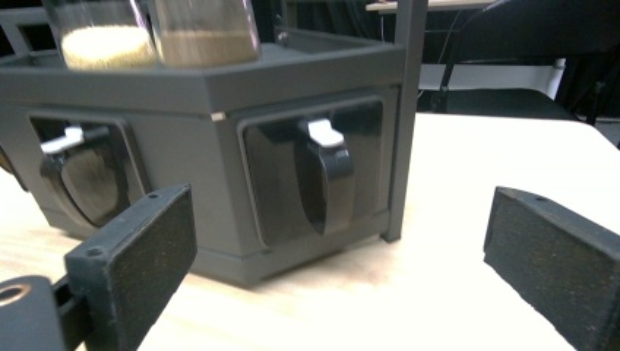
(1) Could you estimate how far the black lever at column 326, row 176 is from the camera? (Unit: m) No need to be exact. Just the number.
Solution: 0.15
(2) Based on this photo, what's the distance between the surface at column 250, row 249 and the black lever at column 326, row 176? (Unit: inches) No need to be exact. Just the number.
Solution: 3
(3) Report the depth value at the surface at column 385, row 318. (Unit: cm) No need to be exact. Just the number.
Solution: 19
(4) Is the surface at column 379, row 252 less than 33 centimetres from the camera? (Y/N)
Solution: Y.
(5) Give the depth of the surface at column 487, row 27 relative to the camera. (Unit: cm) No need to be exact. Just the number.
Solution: 84
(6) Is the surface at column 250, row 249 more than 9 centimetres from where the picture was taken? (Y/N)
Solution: Y.
